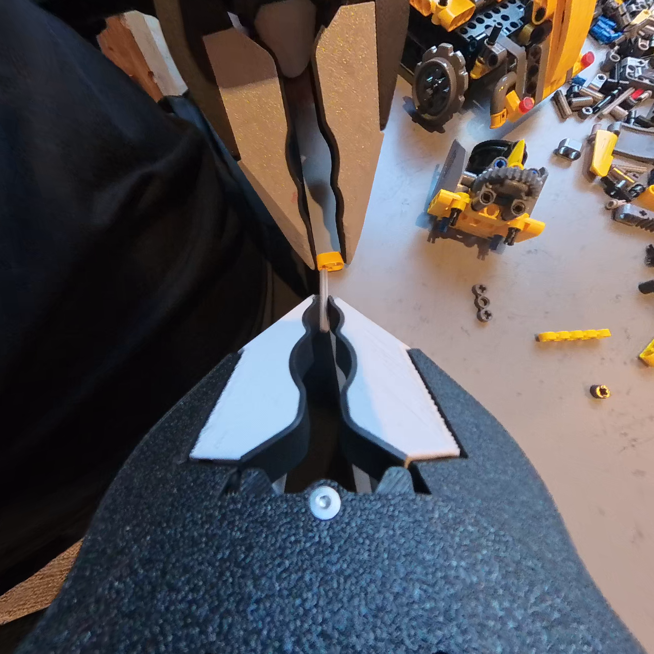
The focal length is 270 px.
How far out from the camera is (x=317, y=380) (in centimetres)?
15.2

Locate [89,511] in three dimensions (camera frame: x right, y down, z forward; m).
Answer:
(-0.148, 0.115, 0.171)

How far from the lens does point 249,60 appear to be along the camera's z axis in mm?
108

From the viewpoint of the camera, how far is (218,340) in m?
0.188

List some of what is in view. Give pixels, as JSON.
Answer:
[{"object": "thin grey axle", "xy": [323, 304]}]

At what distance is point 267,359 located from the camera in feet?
0.302

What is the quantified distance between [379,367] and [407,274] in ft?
0.312

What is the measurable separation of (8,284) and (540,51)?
28.2cm

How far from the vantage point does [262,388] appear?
0.081 m

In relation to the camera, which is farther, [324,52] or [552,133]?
[552,133]

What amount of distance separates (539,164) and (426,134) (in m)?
0.081

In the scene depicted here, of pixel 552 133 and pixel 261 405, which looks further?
pixel 552 133

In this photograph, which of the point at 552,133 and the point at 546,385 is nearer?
the point at 546,385

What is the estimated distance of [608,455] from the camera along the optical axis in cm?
14.5

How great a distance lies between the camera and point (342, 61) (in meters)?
0.110

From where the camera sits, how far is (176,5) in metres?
0.098

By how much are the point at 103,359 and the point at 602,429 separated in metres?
0.254

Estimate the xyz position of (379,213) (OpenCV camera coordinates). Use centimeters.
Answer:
(3.4, -7.3, 17.7)
